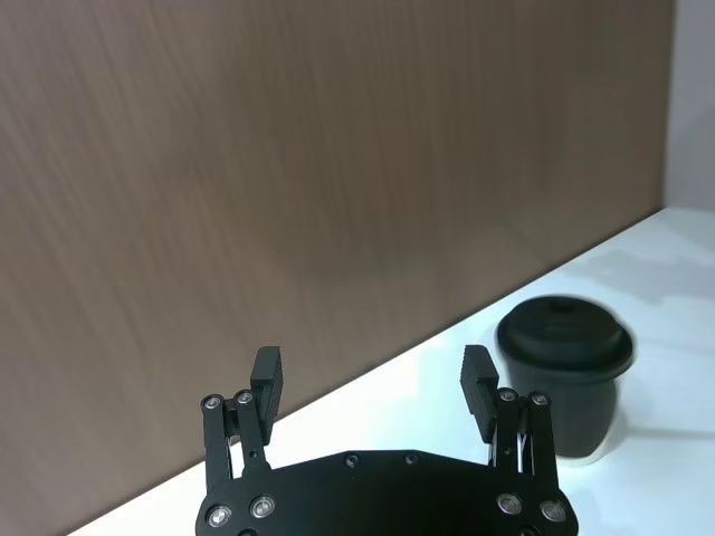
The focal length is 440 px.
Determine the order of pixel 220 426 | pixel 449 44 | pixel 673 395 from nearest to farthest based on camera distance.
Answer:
pixel 220 426, pixel 673 395, pixel 449 44

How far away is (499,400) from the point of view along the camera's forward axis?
15.6cm

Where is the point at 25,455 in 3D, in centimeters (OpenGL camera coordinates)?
(-24.9, -13.9, -32.7)

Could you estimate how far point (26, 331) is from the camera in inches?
12.07

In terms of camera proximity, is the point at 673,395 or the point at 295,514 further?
the point at 673,395

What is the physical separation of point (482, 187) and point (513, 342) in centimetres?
24.6

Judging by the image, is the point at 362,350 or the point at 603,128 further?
the point at 603,128

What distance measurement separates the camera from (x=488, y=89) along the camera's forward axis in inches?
18.31

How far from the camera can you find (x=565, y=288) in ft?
1.782

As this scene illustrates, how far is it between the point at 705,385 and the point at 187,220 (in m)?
0.440

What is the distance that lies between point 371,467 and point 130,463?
1.067 feet

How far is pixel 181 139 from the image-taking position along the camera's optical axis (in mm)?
326

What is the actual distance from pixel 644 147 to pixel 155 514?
75.1cm

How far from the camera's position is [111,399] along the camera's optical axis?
1.143ft

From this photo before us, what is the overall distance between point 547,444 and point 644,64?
639mm

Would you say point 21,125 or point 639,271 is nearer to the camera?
point 21,125

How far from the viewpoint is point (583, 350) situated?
0.275 metres

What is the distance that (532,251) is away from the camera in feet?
1.875

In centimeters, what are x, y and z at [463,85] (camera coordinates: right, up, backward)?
(10.9, 18.9, -44.7)

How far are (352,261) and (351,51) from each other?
0.189m

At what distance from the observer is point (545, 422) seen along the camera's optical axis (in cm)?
14.9

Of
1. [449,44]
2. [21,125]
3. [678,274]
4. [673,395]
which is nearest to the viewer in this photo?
[21,125]

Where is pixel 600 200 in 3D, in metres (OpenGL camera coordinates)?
(0.345, 0.099, -0.618)
